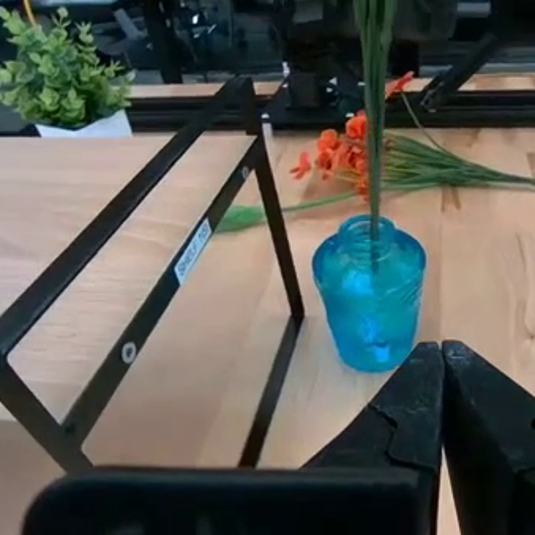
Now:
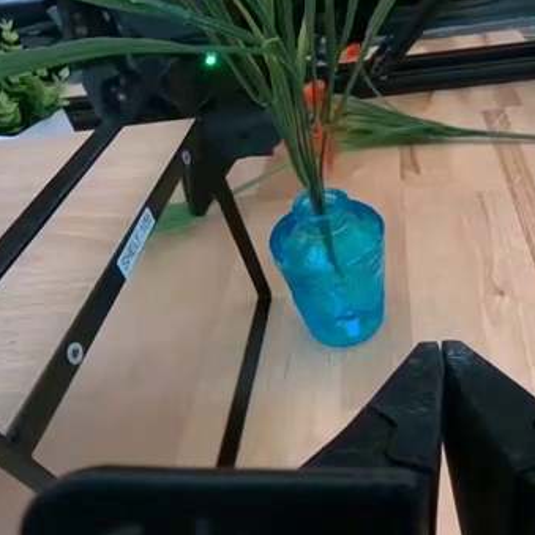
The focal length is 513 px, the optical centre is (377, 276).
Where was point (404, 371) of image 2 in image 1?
on the gripper
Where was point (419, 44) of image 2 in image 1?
[471, 81]
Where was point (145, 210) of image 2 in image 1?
[204, 220]
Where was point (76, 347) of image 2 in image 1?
[130, 347]
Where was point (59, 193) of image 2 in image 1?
[134, 198]
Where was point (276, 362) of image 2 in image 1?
[303, 379]
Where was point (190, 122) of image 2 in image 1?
[252, 138]
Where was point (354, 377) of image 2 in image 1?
hidden
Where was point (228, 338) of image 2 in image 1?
[257, 349]
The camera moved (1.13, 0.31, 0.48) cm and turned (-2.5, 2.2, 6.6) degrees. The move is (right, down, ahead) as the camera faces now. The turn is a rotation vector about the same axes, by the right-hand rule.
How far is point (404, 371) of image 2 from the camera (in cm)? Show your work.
Same point in image 1: it moves with the camera, so can't triangulate
Estimated depth ≈ 8.8 cm
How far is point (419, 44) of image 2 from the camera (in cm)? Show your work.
Same point in image 1: (471, 81)
Lens distortion: small
Corrected for the turn = (471, 81) rotated by (2.5, -2.2, -6.6) degrees = (428, 48)
Disparity in x = 428 - 419 = 9 px, too small to triangulate
Estimated depth ≈ 71.4 cm
